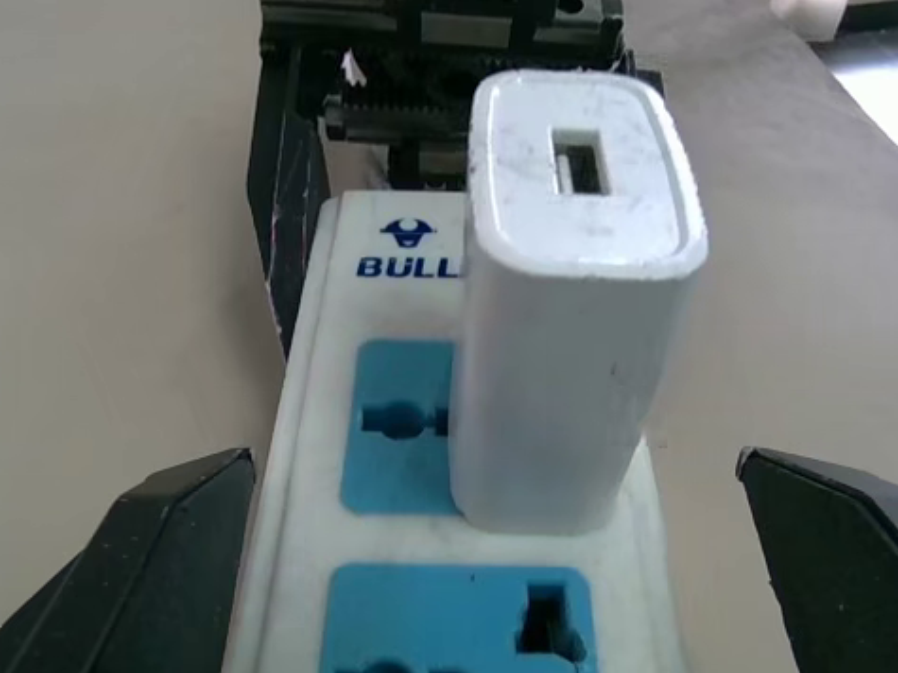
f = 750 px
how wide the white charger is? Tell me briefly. Around 0.022m, I'd say.
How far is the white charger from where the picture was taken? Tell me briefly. Estimated at 0.076m.
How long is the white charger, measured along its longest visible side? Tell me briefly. I make the white charger about 0.060m.
